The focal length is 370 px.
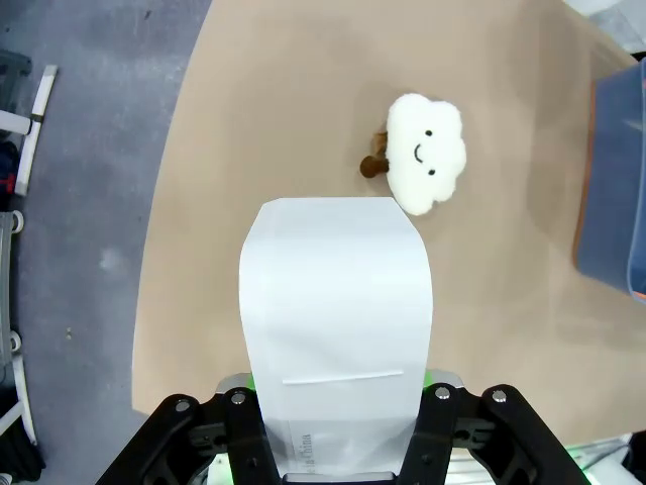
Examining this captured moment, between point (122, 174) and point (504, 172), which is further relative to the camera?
point (122, 174)

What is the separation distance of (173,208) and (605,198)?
425mm

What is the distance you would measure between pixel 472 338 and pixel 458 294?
0.06 m

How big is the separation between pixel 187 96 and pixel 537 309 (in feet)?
1.38

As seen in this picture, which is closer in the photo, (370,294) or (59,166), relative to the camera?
(370,294)

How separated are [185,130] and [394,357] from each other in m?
0.27

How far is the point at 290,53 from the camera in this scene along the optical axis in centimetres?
28.6

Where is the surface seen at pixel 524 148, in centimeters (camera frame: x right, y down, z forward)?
(20.4, -10.1, 32.3)

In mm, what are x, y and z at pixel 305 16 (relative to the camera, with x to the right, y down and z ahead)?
(-15, -204, 279)

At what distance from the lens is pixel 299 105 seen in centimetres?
29.8

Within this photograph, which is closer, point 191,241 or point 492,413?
point 492,413

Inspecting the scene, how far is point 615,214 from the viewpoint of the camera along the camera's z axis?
0.919 ft

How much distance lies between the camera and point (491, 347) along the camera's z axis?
36.8cm

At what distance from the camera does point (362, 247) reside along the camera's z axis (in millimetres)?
87

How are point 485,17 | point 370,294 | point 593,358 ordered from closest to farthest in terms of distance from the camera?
point 370,294 < point 485,17 < point 593,358

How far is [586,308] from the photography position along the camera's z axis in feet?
1.22

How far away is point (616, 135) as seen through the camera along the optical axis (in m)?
0.29

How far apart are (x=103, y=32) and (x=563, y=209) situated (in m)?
0.85

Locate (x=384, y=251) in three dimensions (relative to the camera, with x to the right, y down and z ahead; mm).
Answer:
(15, 1, 86)

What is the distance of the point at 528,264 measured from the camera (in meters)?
0.35

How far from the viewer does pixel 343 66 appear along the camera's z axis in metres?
0.29

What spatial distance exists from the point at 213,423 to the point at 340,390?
0.128 ft

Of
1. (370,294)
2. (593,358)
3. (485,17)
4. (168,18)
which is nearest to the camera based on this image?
(370,294)
